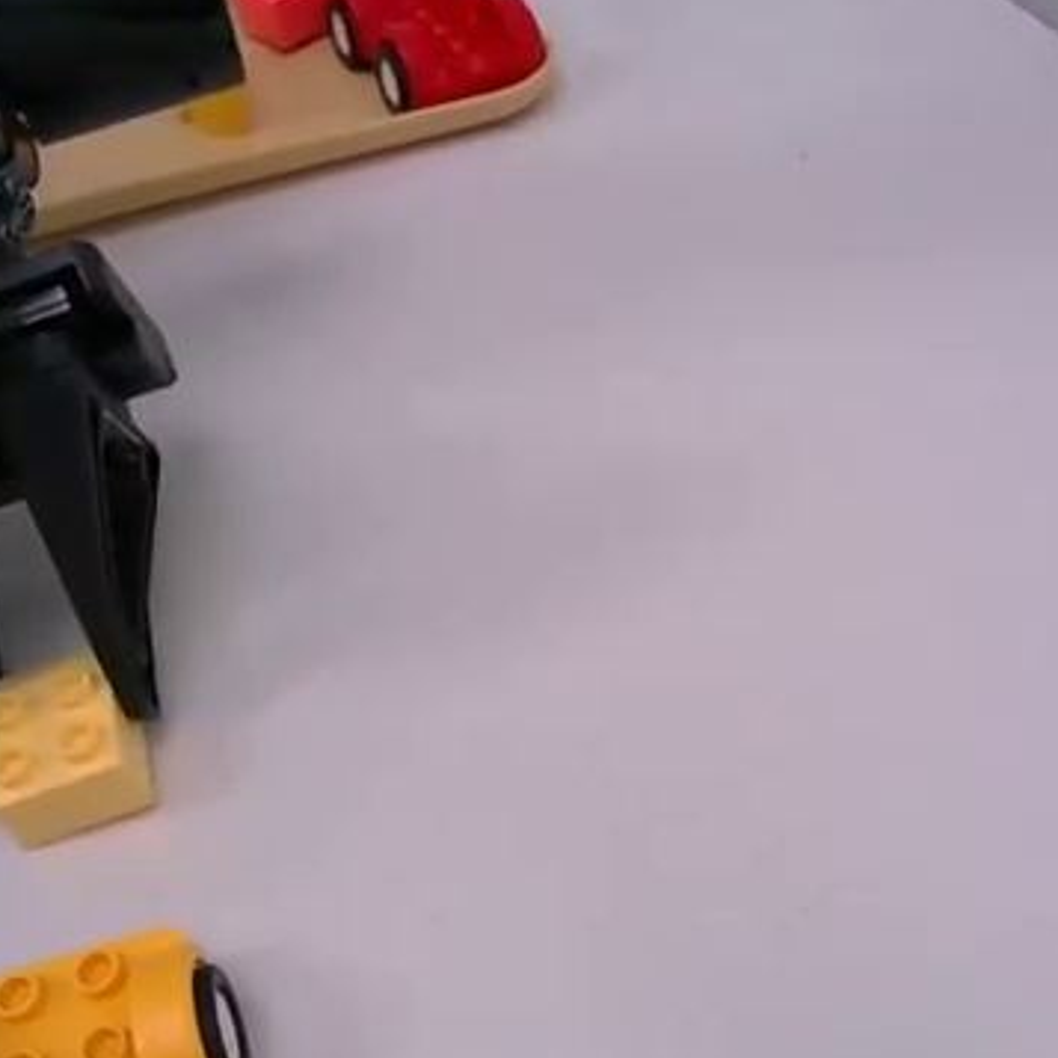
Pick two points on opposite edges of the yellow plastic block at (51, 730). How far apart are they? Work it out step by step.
Physical size ≈ 3.9 cm
Edges: (32, 673), (84, 828)
Apparent size = √((84 − 32)² + (828 − 673)²) = 163 px
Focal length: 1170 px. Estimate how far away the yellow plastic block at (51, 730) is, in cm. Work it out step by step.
Depth = focal length × physical size ÷ apparent size = 1170 × 3.9 ÷ 163 = 28.0 cm
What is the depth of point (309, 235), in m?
0.413
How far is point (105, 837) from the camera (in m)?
0.273
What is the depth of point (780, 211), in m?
0.402
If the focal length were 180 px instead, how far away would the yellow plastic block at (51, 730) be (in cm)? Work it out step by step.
Depth = focal length × physical size ÷ apparent size = 180 × 3.9 ÷ 163 = 4.3 cm
